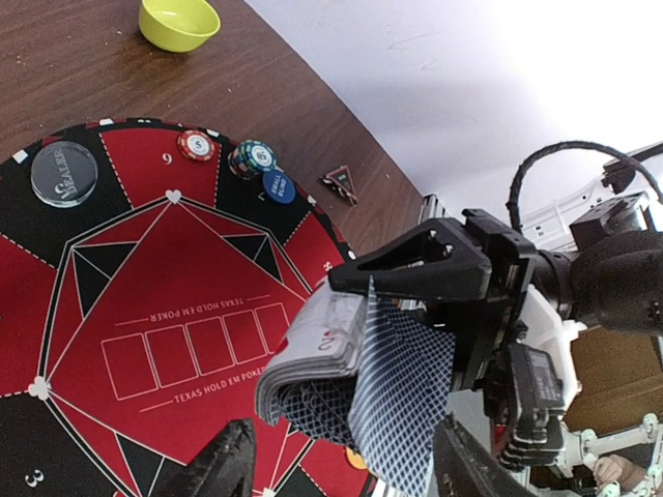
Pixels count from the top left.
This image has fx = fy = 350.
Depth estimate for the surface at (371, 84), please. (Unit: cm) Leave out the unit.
64.1
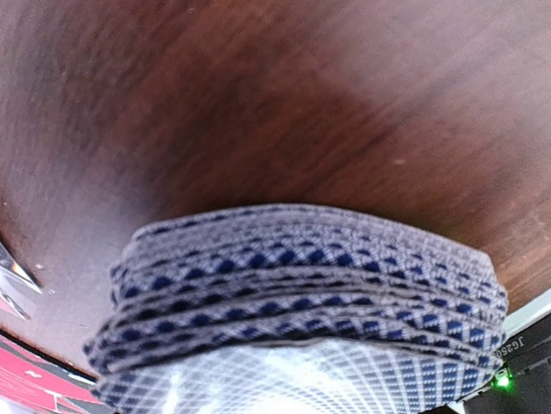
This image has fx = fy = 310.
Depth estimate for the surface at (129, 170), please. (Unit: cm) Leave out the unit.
4.4
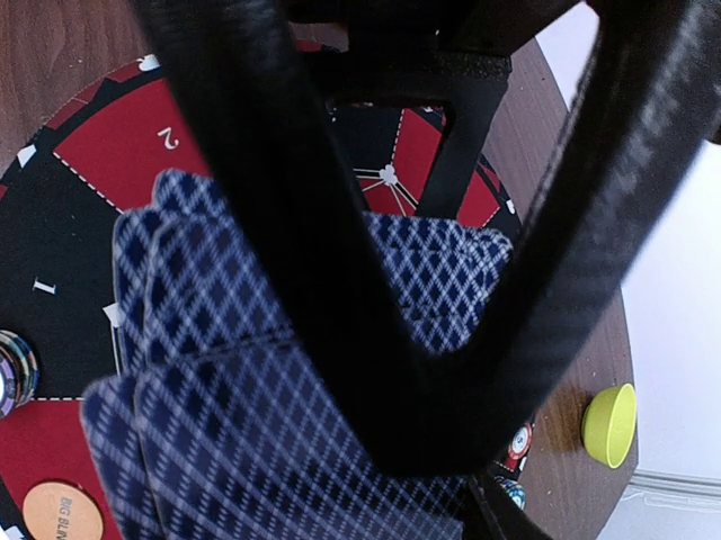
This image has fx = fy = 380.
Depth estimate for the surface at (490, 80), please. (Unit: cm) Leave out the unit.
9.6
